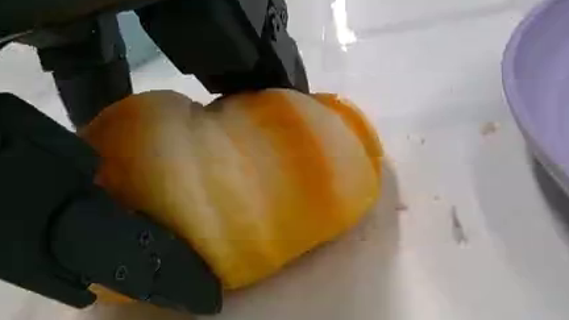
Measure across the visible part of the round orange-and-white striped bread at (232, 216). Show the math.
True span ≈ 4.7 cm
Edges: (231, 97), (233, 288)
Span in pixels = √((233 - 231)² + (288 - 97)²) = 191 px
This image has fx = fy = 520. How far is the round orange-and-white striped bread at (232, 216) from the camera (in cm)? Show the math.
Distance from the camera = focal length × true span / span in pixels = 520 × 4.7 / 191 = 12.8 cm
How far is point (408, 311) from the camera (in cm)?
12.4
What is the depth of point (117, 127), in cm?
11.9
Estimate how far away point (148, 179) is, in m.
0.114
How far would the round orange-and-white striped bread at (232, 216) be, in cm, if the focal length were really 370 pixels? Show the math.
Distance from the camera = focal length × true span / span in pixels = 370 × 4.7 / 191 = 9.1 cm
